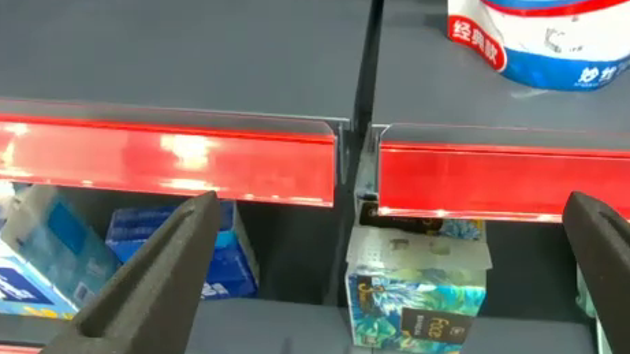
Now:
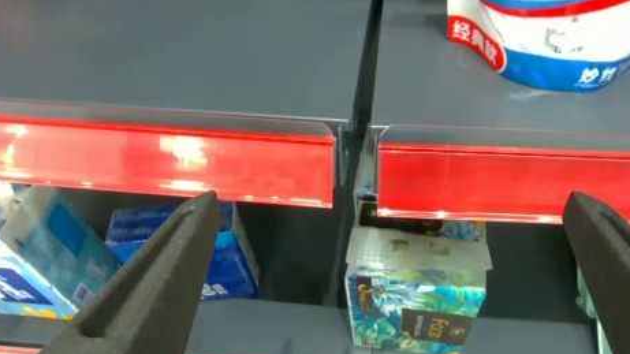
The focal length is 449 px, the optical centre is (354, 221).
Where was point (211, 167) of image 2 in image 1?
[211, 166]
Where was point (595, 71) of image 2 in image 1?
[594, 71]
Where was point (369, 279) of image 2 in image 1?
[370, 278]
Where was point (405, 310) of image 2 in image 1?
[405, 310]
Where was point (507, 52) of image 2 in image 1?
[508, 52]
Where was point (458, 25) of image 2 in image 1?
[459, 24]
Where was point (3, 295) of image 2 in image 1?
[4, 295]
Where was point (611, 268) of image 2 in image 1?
on the gripper
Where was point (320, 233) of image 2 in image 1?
[321, 232]
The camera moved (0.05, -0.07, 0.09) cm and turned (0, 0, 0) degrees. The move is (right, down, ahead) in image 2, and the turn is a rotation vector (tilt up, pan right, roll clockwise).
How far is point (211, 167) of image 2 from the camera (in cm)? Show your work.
Match in image 1: (211, 166)
Lens distortion: small
Without the rotation = (211, 166) rotated by (0, 0, 0) degrees = (211, 166)
Parallax in y = 166 - 167 = -1 px, too small to triangulate
Depth ~ 24.5 cm
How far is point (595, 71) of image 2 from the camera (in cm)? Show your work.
Match in image 1: (594, 71)
Lens distortion: small
Without the rotation = (594, 71) rotated by (0, 0, 0) degrees = (594, 71)
Parallax in x = 594 - 595 = -1 px, too small to triangulate
Depth ~ 23.2 cm
